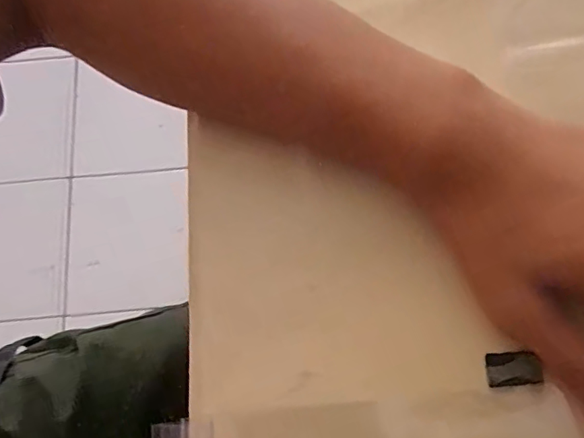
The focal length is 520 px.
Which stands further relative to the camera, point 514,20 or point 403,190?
point 514,20

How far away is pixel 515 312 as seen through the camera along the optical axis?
7.99 inches

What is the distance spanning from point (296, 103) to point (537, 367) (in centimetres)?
15.5

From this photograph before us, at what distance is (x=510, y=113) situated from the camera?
199mm

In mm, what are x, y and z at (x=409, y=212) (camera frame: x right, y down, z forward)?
(50, -3, 215)

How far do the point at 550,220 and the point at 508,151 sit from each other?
0.102ft

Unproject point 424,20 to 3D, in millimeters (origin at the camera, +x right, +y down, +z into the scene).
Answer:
(69, -102, 268)

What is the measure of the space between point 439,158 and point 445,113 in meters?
0.02

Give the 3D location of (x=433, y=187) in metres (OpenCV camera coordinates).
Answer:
(0.058, -0.013, 0.209)

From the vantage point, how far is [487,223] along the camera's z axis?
0.659 ft

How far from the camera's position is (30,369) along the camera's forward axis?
0.50 metres

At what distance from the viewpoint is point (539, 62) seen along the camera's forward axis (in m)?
0.25

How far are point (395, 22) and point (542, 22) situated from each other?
0.245ft

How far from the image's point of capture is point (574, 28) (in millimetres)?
258

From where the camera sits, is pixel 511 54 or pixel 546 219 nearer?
pixel 546 219

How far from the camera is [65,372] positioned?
489 millimetres

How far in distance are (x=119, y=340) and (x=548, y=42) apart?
0.43 m

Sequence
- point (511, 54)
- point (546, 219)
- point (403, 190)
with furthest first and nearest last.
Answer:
point (511, 54)
point (403, 190)
point (546, 219)

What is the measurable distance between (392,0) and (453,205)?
0.13 m

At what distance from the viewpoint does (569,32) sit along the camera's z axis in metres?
0.26

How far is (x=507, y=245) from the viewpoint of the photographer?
199mm

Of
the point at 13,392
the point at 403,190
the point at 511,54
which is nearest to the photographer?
the point at 403,190

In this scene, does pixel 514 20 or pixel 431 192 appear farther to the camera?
pixel 514 20
